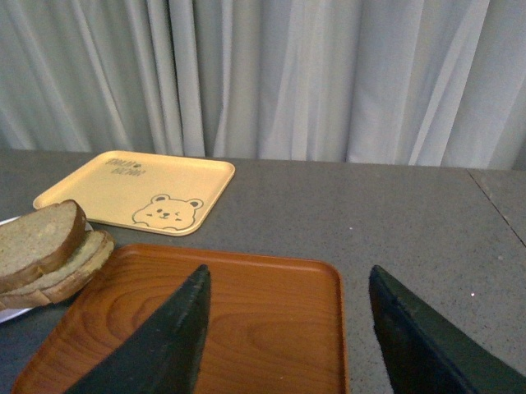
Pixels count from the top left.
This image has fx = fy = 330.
Tell me how far the end effector's fingertips are from the plate @ (8, 313).
A. 19.1 centimeters B. 40.5 centimeters C. 85.9 centimeters
Answer: B
